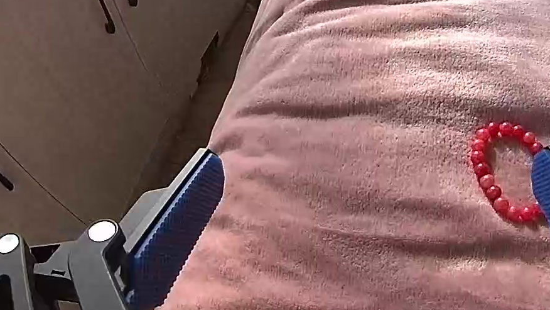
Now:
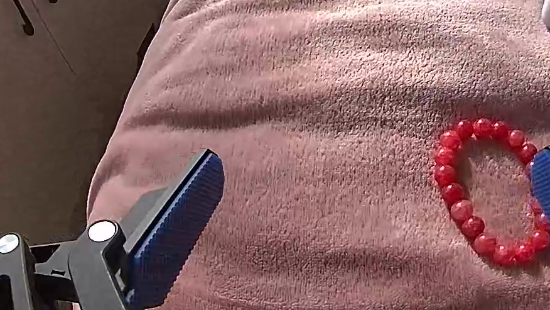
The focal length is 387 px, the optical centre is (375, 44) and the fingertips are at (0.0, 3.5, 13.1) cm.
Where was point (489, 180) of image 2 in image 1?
[508, 164]
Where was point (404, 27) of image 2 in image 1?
[456, 55]
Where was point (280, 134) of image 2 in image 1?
[367, 123]
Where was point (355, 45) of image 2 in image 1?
[420, 66]
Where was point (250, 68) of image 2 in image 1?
[345, 77]
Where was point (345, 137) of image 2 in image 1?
[412, 128]
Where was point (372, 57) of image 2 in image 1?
[432, 75]
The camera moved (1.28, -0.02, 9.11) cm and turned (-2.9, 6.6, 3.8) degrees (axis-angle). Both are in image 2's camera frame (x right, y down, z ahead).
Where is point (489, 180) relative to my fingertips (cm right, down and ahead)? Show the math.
In image 1: (508, 164)
Lens distortion: noticeable, but triangulation still works here
Corrected for the turn = (508, 164) rotated by (2.9, -6.6, -3.8) degrees = (465, 132)
Disparity in y = 132 - 180 = -48 px
Pixels from centre = 132 - 44 = 88 px
Depth = (focal length · move down - pixels from centre · move ahead) / disparity = (387 · (-0.02) - 88 · 9.11) / (-48) = (-7.74 - 801.68) / (-48) = -809.42 / (-48) = 16.9 cm
Right of the camera ≈ 5.4 cm
Down from the camera ≈ 6.4 cm
From the fingertips = (right, down, depth) - fingertips = (5.4, 6.4, 16.9) - (0.0, 3.5, 13.1) = (5.4, 2.9, 3.8) cm
Between the fingers? no
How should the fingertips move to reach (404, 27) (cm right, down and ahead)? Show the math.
In image 1: (456, 55)
Lens distortion: small
Corrected for the turn = (456, 55) rotated by (2.9, -6.6, -3.8) degrees = (410, 32)
Disparity in x = 410 - 404 = 6 px, too small to triangulate
Estimated depth ≈ 23.0 cm
Right of the camera = (x - centre x) · depth / focal length = (404 - 375) · 23.0 / 387 = 1.7 cm
Down from the camera = (y - centre y) · depth / focal length = (27 - 44) · 23.0 / 387 = -1.0 cm
From the fingertips = (right, down, depth) - fingertips = (1.7, -1.0, 23.0) - (0.0, 3.5, 13.1) = (1.7, -4.5, 9.9) cm
Between the fingers? no
